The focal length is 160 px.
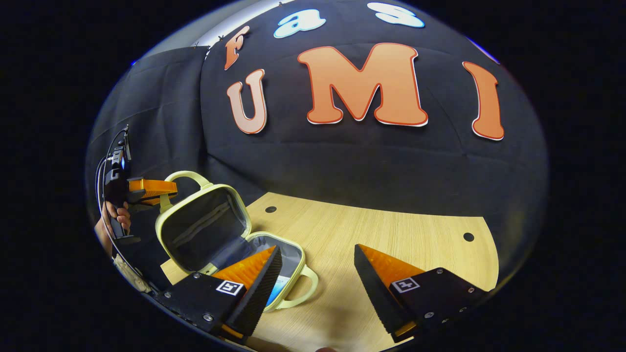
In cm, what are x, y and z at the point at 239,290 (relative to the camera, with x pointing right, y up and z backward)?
(-4.4, -7.1, -6.1)

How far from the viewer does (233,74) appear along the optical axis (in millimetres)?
540

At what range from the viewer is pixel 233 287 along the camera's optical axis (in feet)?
0.206

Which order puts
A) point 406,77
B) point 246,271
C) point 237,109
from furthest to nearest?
point 237,109 → point 406,77 → point 246,271

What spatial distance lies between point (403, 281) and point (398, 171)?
471 millimetres

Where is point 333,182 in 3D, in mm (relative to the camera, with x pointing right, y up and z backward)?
(68, -7, -618)

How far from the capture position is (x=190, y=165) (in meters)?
0.757

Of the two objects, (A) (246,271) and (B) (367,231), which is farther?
(B) (367,231)

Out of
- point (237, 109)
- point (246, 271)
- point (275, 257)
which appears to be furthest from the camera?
point (237, 109)

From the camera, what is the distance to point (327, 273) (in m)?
0.379

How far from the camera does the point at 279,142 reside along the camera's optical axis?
0.611m

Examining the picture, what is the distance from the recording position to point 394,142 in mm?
418

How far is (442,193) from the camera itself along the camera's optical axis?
43.0 cm

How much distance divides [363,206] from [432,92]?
54.7cm

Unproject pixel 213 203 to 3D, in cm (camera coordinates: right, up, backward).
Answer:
(-27.8, -7.1, -36.1)

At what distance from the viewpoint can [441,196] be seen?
1.443ft

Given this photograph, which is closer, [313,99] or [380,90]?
[380,90]

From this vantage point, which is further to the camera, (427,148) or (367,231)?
(367,231)

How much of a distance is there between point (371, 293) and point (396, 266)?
3.1 centimetres

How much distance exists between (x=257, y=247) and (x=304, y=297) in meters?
0.252

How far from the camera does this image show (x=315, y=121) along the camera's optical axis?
0.494 m

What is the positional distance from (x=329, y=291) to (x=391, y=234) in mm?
302

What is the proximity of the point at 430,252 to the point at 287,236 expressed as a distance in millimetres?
508
